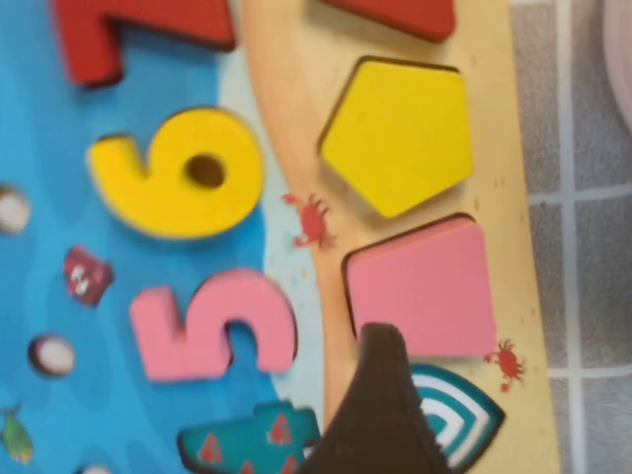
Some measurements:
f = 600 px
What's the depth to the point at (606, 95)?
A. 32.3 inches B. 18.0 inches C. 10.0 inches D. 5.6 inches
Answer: D. 5.6 inches
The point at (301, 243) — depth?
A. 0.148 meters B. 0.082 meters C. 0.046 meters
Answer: A. 0.148 meters
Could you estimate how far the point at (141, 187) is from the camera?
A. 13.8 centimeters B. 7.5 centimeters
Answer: A. 13.8 centimeters
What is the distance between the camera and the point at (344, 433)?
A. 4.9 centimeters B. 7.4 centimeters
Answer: B. 7.4 centimeters
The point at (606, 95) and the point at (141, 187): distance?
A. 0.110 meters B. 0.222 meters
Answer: A. 0.110 meters
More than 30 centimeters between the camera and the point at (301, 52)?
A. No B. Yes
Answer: A. No
